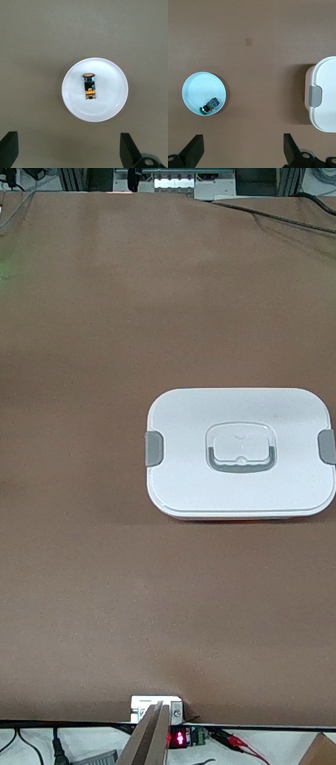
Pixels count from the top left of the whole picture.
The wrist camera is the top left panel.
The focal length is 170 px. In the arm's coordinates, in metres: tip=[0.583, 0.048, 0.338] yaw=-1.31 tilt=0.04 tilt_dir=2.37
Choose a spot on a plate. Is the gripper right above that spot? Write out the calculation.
Plate: at (72, 100)
Where the gripper would land: (80, 79)
Error right in the image ≈ -0.026 m
Error up in the image ≈ -0.063 m
Image right, in the arm's axes = (cos(yaw), sin(yaw)) = (cos(-1.31), sin(-1.31)) = (0.258, -0.966)
Image up, in the arm's axes = (-sin(yaw), cos(yaw)) = (0.966, 0.258)
Move = error right × image right + error up × image up = -0.026 × (0.258, -0.966) + (-0.063) × (0.966, 0.258) = (-0.068, 0.009) m
Target = tip + move = (0.583, 0.048) + (-0.068, 0.009) = (0.515, 0.057) m
Distance to move = √((-0.068)² + 0.009²) = 0.069 m
Lined up (within 0.02 m)? 0.069 ≥ 0.02, so no
